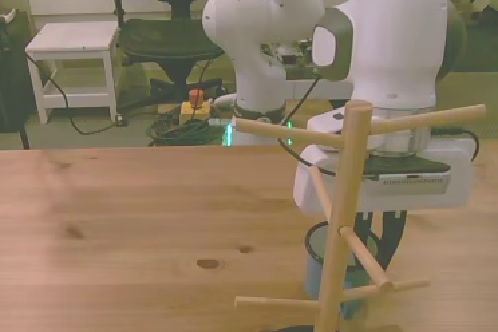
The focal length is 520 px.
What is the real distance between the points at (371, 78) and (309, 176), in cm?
12.0
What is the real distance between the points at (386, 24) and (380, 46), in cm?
2.1
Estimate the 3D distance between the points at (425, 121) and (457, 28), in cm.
14.6
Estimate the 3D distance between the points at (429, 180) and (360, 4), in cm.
20.8
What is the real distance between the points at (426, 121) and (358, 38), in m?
0.112
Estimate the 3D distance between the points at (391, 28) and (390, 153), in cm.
13.0
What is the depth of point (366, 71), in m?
0.549
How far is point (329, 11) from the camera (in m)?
0.613
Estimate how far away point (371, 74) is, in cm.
54.3
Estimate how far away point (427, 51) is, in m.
0.515
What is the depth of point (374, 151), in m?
0.574
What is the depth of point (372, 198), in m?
0.593
